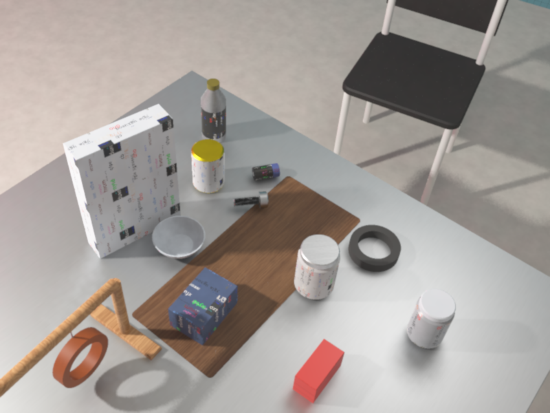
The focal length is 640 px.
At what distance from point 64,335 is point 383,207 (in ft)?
2.57

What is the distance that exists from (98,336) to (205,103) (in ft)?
2.10

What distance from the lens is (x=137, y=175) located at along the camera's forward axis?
127.4cm

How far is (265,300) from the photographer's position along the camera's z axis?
1323mm

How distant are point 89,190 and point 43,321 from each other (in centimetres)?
27.9

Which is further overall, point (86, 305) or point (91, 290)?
point (91, 290)

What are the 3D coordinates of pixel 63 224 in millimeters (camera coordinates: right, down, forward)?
(-467, 40, 1423)

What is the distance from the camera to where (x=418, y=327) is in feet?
4.05

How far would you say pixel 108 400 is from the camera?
1165 millimetres

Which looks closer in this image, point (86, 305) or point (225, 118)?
point (86, 305)

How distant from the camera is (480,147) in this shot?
2.81 metres

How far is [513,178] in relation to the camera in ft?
8.83

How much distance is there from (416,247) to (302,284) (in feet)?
0.99

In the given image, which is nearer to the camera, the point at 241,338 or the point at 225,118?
the point at 241,338

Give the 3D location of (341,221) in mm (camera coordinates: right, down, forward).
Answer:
(152, 35, 1473)

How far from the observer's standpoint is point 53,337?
3.415 feet

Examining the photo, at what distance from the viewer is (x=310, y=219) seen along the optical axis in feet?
4.83
